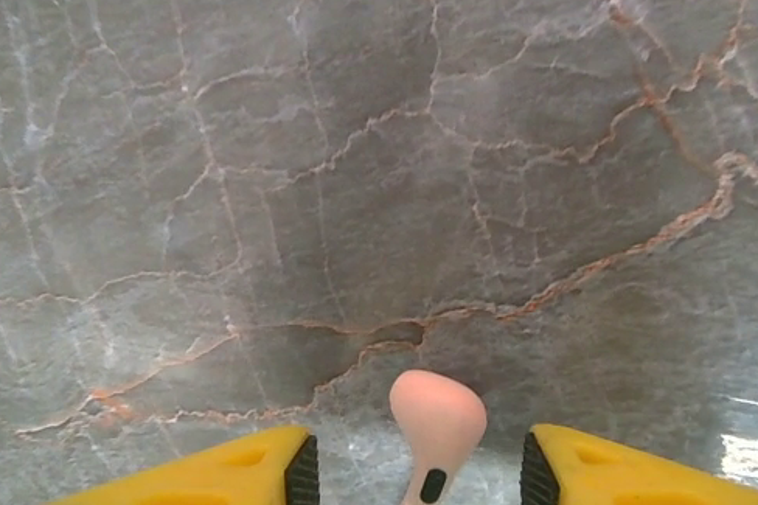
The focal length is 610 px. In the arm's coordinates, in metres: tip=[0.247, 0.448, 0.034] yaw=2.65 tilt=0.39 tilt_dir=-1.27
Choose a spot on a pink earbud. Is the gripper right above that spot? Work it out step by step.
Pink earbud: at (431, 438)
Going straight down, the gripper lands at: (426, 440)
Offset right in the image: about 0.001 m
Offset up in the image: about 0.000 m
Image right, in the arm's axes = (cos(yaw), sin(yaw)) = (cos(2.65), sin(2.65)) = (-0.882, 0.472)
Image up, in the arm's axes = (-sin(yaw), cos(yaw)) = (-0.472, -0.882)
Move = offset right * image right + offset up * image up = 0.001 * (-0.882, 0.472) + 0.000 * (-0.472, -0.882) = (-0.001, 0.000) m
Target = tip + move = (0.247, 0.448) + (-0.001, 0.000) = (0.246, 0.448) m
Distance to move = sqrt((-0.001)^2 + 0.000^2) = 0.001 m
Lined up (within 0.02 m)? 0.001 < 0.02, so yes
